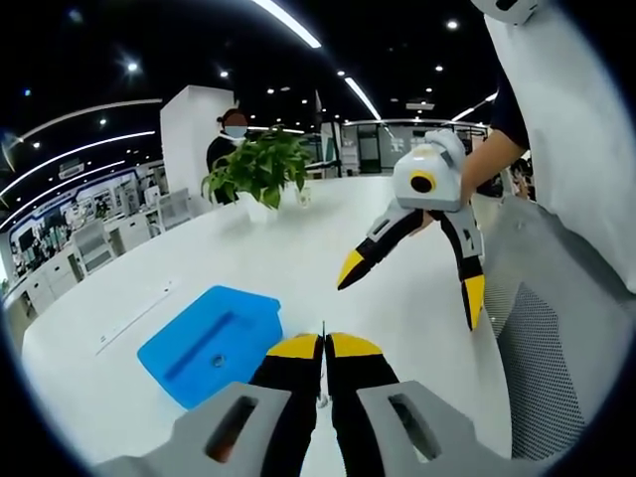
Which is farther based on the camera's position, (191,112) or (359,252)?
(191,112)

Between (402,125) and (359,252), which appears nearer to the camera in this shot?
(359,252)

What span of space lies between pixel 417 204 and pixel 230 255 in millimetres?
453

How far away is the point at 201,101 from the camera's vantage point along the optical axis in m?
2.347

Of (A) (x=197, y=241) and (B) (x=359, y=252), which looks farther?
(A) (x=197, y=241)

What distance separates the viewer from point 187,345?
211 millimetres

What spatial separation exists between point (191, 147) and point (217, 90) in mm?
1179

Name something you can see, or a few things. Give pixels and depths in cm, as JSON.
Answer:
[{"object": "person", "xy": [230, 144], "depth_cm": 131.2}, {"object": "leafy potted plant", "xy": [260, 172], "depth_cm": 61.0}]

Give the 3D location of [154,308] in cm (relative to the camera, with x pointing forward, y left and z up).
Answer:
(29.6, 32.8, -13.7)

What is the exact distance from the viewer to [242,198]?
2.325 ft

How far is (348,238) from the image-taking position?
1.746 ft

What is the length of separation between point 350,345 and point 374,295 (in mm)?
230

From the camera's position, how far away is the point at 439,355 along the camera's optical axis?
0.599 feet

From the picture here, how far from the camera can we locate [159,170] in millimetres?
4229

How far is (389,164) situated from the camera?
5.370 m

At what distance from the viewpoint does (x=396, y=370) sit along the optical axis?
18.0 cm

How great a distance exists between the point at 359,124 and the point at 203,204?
4.501m

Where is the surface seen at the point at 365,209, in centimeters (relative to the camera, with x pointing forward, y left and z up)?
(77.4, -16.3, 11.2)
